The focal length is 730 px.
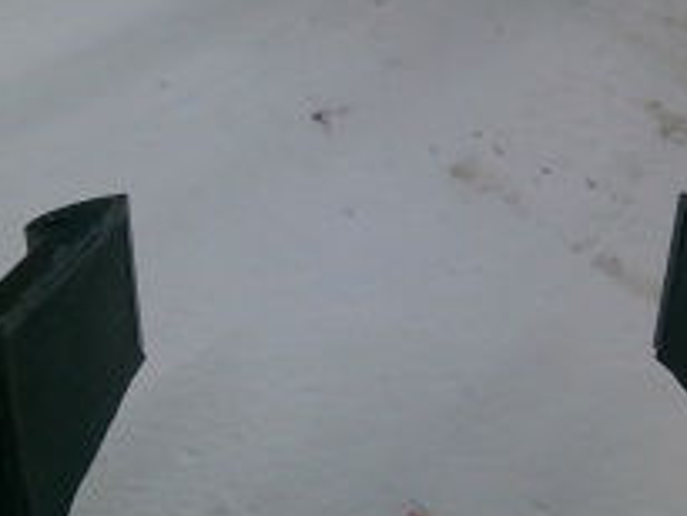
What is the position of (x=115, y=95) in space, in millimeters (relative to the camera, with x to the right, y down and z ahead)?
(-79, -56, 248)

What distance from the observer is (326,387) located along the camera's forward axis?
17.7cm

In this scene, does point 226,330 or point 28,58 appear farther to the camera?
point 28,58

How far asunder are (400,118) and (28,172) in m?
0.120

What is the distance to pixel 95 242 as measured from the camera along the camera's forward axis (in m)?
0.091

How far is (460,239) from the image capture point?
208mm

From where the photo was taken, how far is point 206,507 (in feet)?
0.518

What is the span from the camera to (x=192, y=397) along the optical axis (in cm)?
17.5

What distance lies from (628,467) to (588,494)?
12mm

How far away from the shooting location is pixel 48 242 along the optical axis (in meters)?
0.090

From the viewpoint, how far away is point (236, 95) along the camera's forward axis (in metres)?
0.249

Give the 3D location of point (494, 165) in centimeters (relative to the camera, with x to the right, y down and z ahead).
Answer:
(4.7, -2.9, 22.8)

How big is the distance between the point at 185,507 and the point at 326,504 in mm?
30

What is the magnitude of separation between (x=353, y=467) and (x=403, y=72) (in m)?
0.149

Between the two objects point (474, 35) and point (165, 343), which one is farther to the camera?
point (474, 35)

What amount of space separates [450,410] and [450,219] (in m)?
0.062

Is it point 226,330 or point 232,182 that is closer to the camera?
point 226,330

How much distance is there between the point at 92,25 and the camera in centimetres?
27.6

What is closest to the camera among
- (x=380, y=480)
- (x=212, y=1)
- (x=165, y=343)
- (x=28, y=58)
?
(x=380, y=480)

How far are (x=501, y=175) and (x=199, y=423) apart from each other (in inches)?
4.64

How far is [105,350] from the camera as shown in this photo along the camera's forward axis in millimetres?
94

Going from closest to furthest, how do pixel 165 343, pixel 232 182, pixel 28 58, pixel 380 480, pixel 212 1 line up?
pixel 380 480 < pixel 165 343 < pixel 232 182 < pixel 28 58 < pixel 212 1

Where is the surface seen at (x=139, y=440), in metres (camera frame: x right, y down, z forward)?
(-0.047, 0.042, 0.167)
